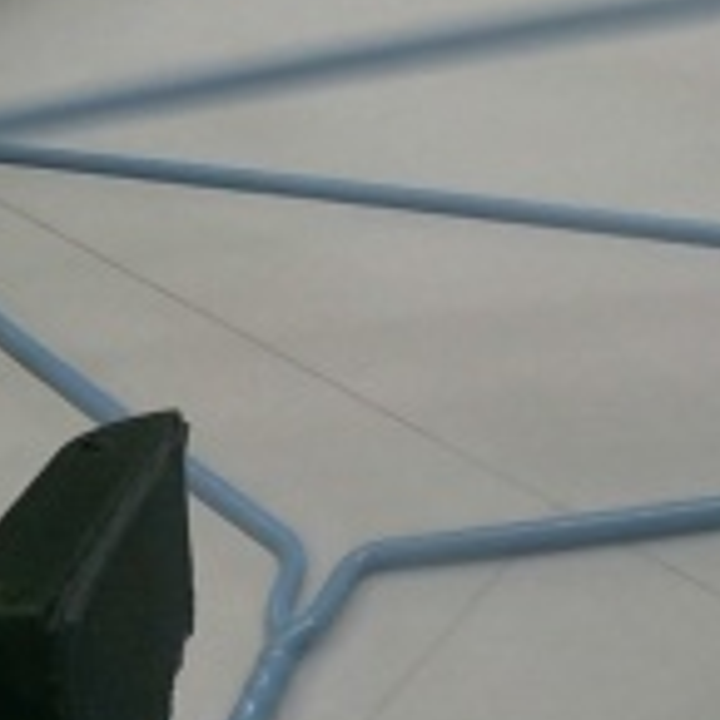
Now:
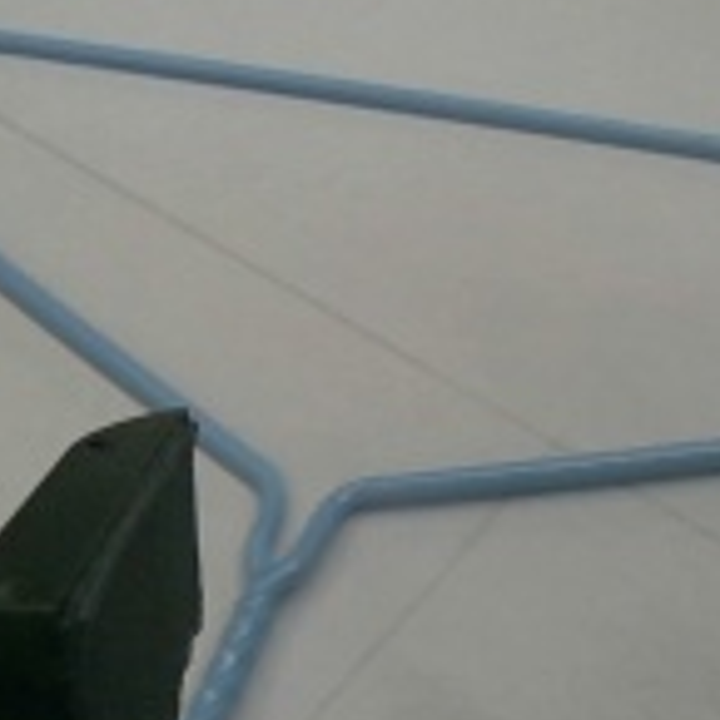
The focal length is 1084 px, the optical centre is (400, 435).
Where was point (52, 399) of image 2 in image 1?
hidden
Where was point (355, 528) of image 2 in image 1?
[369, 588]
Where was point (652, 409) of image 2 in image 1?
[650, 472]
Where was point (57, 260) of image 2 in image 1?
[95, 350]
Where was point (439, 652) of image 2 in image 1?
[449, 700]
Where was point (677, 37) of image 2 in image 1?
[669, 136]
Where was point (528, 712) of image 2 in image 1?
out of view
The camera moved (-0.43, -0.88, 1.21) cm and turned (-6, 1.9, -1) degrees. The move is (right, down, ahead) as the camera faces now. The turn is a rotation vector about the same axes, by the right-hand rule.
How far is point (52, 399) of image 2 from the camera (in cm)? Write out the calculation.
In image 1: hidden, so can't triangulate
Estimated depth ≈ 19.8 cm
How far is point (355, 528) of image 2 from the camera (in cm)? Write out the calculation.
In image 1: (369, 588)
Lens distortion: small
Corrected for the turn = (369, 588) rotated by (6, -1.9, 1) degrees = (332, 473)
Parallax in y = 473 - 528 = -55 px
Pixels from centre = 473 - 435 = 38 px
Depth = (focal length × move down - pixels from centre × move ahead) / parallax = (1084 × (-0.88) - 38 × 1.21) / (-55) = (-953.92 - 45.98) / (-55) = -999.9 / (-55) = 18.2 cm
